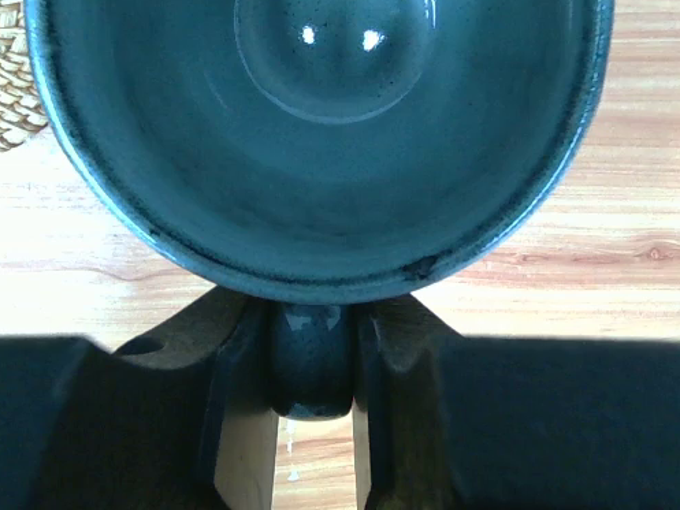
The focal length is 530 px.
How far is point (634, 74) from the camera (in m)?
0.18
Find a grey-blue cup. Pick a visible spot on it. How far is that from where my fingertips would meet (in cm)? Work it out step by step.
Where the fingertips would meet: at (319, 248), depth ≈ 14.9 cm
Grey-blue cup: at (320, 66), depth ≈ 12.1 cm
Ahead = object depth - fingertip depth = 12.1 - 14.9 = -2.8 cm
Right of the fingertips ≈ 0.2 cm
Down from the fingertips ≈ -4.5 cm
Distance = √(ahead² + right² + down²) = √((-2.8)² + 0.2² + (-4.5)²) = 5.3 cm
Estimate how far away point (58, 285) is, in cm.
19.0
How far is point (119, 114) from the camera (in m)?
0.09
